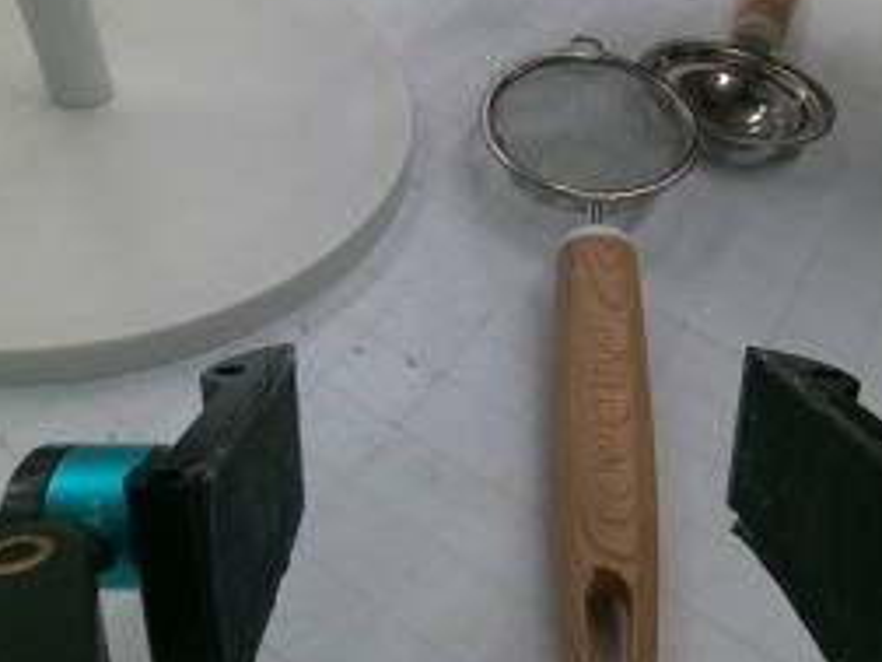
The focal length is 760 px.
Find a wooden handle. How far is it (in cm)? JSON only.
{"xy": [607, 562], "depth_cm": 15.2}
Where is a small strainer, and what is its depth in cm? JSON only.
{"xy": [586, 117], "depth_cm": 27.3}
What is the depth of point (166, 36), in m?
0.264
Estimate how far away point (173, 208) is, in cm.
21.3
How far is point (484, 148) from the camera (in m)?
0.263
